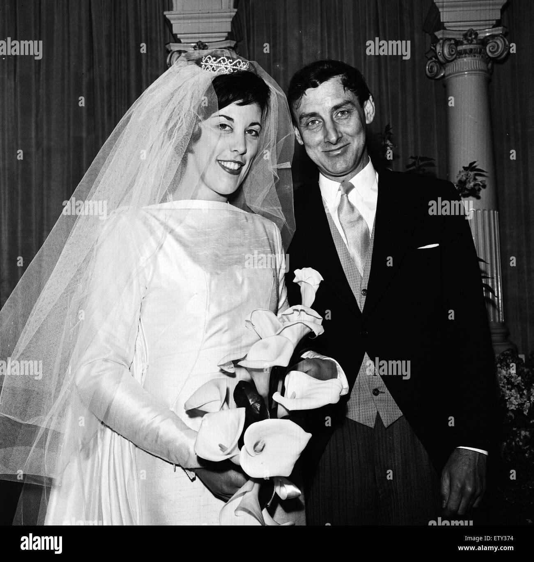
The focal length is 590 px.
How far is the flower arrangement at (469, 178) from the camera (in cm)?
363.3
